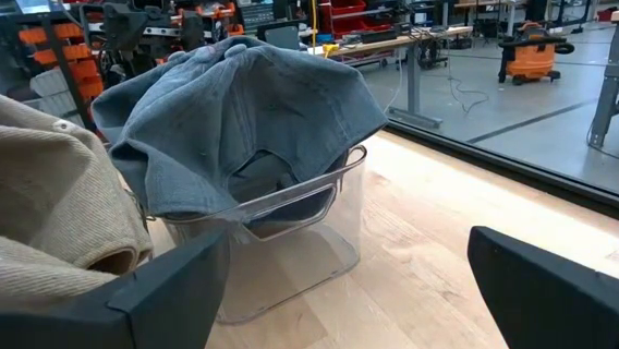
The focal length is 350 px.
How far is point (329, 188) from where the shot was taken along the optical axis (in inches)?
10.81

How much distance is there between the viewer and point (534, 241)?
1.060 feet

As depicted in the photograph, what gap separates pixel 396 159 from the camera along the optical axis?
0.519 meters

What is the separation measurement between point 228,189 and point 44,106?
275.5cm

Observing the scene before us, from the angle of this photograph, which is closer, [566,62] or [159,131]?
[159,131]

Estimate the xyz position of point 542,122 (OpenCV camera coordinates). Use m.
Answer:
(2.004, -0.446, 2.986)

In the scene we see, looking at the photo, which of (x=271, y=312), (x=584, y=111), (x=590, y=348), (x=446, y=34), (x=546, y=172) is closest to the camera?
(x=590, y=348)

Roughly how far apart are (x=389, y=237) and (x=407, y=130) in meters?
0.271

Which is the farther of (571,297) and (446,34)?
(446,34)

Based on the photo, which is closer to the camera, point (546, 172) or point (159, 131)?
point (159, 131)

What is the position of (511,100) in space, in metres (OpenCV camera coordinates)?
(2.062, -0.750, 3.549)

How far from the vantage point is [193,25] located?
51.6 cm

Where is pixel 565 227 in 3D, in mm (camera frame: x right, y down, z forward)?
(251, 52, 337)

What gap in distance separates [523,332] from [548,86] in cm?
472.5

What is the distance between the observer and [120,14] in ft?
1.514

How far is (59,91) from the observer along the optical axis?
93.83 inches

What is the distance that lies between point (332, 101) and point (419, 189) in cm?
19.7

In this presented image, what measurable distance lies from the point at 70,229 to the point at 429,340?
228 millimetres

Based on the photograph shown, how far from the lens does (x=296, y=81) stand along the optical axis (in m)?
0.284

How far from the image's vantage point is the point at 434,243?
0.336 m

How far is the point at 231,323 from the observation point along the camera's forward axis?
0.890ft

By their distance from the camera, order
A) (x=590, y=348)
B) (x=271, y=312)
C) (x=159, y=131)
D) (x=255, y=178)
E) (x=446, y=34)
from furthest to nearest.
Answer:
1. (x=446, y=34)
2. (x=255, y=178)
3. (x=271, y=312)
4. (x=159, y=131)
5. (x=590, y=348)

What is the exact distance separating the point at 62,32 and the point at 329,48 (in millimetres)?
1748
